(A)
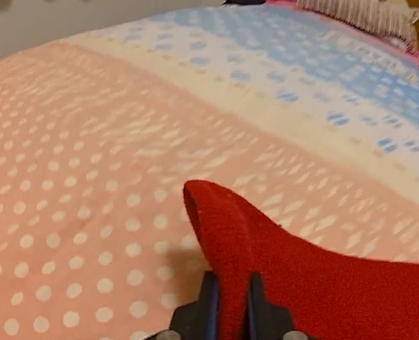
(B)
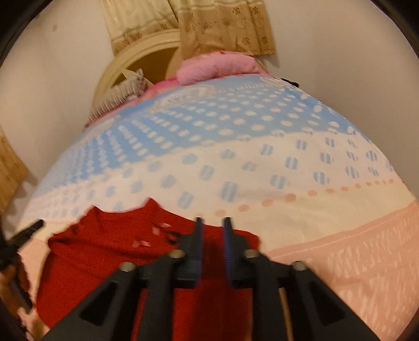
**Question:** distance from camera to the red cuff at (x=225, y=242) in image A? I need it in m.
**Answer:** I'd estimate 0.121 m.

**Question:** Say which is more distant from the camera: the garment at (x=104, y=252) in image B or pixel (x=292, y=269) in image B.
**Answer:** The garment at (x=104, y=252) in image B lies farther out.

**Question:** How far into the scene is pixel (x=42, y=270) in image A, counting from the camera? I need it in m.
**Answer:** 0.154 m.

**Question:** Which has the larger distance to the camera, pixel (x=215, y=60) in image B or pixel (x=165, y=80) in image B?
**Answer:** That's pixel (x=165, y=80) in image B.

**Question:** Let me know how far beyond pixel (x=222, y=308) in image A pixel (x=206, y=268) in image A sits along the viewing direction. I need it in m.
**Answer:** Approximately 0.078 m.

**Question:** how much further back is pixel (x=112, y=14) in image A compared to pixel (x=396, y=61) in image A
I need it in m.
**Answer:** It's 0.560 m farther away.

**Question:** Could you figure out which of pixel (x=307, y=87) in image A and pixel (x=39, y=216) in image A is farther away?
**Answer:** Pixel (x=307, y=87) in image A, I'd say.

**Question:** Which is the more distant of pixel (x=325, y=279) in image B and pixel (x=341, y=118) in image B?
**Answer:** Pixel (x=341, y=118) in image B, by depth.

